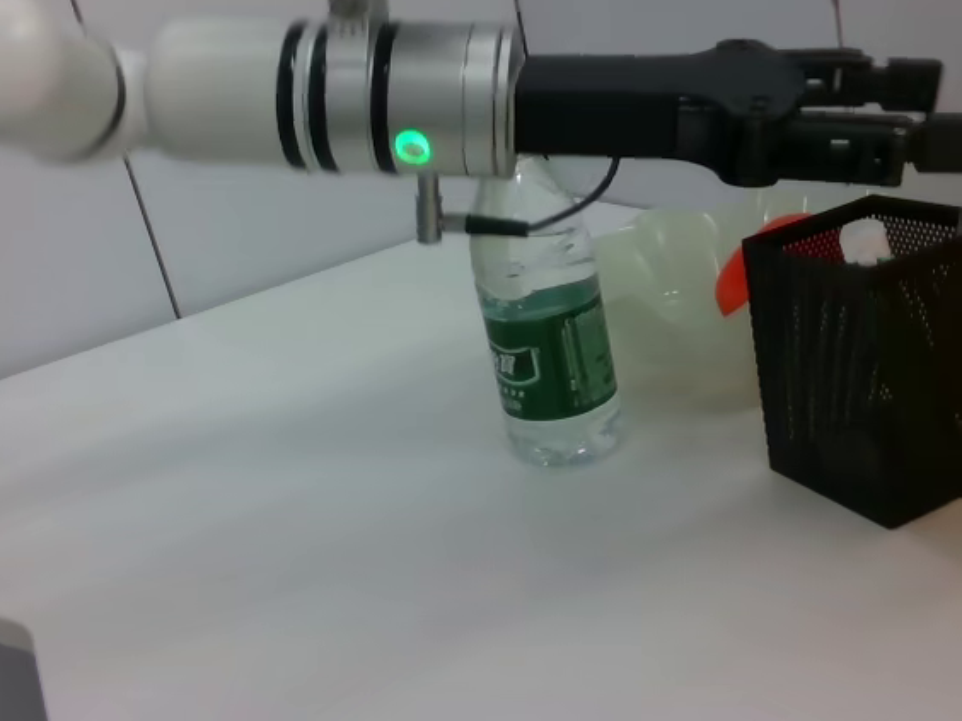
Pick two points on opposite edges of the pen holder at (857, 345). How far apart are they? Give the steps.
Actual size ≈ 13.2 cm
Edges: (852, 201), (852, 510)
Size in pixels = 510 - 201 = 309 px
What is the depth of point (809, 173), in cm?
38.0
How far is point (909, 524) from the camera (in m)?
0.419
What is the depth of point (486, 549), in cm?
47.0
